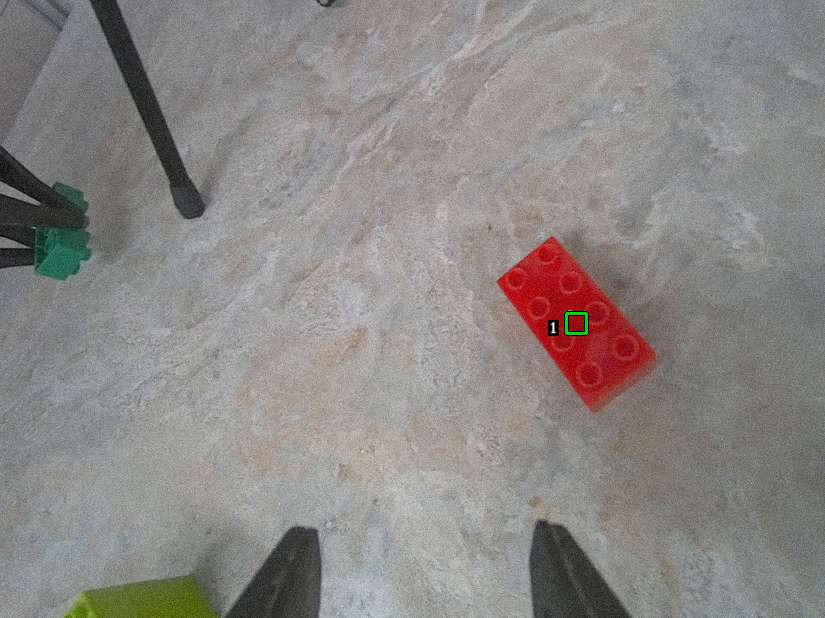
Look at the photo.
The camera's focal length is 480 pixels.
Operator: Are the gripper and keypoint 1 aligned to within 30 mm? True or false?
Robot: false
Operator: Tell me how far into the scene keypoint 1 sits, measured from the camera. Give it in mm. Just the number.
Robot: 192
